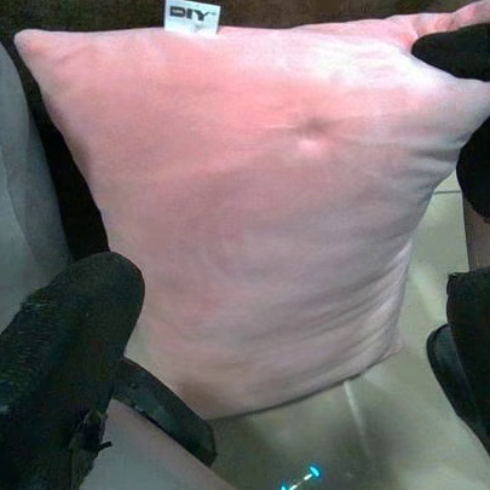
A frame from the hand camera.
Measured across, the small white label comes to 0.017m.
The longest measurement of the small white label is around 0.031m.
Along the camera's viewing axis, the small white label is 0.278m out.
